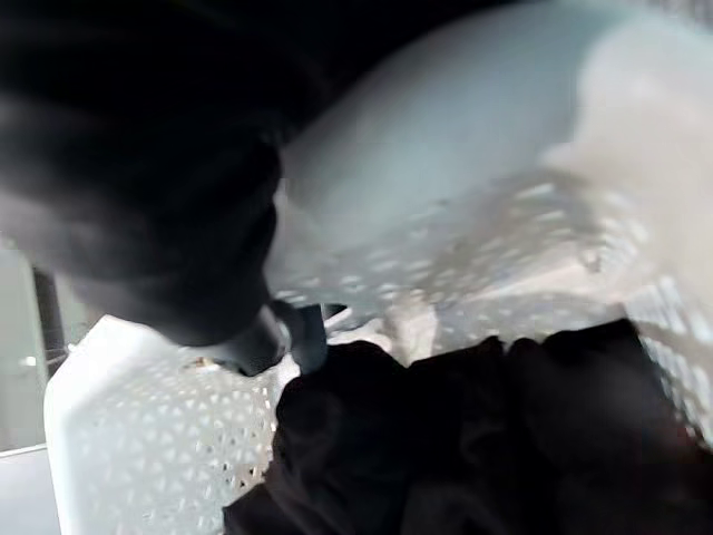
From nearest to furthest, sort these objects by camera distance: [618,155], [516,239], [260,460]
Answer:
[618,155]
[516,239]
[260,460]

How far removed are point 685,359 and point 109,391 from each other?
0.25 meters

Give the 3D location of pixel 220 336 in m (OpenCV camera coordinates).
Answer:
(-0.030, 0.013, 0.081)

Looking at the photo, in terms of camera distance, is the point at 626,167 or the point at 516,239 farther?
the point at 516,239

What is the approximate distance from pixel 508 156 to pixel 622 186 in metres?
0.03

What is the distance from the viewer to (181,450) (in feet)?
0.80

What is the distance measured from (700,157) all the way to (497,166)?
0.04m

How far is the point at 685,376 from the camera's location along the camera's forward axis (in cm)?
10.8

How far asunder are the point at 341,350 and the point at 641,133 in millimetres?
145

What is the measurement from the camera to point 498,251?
0.11 meters

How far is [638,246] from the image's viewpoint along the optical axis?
0.10m

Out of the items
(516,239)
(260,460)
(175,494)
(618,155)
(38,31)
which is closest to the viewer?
(38,31)

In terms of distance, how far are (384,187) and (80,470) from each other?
24.8 centimetres

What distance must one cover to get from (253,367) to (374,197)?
6.4 centimetres

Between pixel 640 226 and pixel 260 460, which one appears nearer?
pixel 640 226

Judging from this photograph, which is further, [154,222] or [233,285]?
[233,285]

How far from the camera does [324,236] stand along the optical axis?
0.08 metres

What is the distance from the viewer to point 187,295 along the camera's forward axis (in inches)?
2.53

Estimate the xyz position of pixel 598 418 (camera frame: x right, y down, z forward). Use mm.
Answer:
(101, 55, 134)

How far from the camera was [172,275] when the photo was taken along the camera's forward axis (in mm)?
59

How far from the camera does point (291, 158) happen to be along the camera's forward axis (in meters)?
0.06

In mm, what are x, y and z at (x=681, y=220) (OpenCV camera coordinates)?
(76, -14, 76)

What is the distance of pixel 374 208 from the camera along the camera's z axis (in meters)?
0.08
